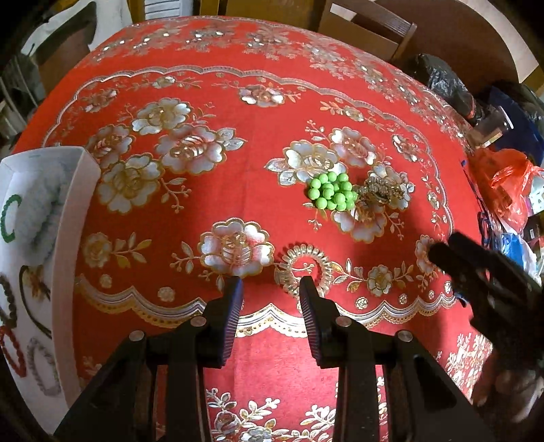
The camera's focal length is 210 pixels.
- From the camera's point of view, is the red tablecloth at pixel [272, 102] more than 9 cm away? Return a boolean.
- True
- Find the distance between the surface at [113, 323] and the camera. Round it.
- ~11 cm.
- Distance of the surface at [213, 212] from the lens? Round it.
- ~15 cm.
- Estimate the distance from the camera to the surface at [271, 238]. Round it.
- ~15 cm.
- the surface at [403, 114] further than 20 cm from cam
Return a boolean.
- True
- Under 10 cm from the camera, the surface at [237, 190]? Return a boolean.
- False
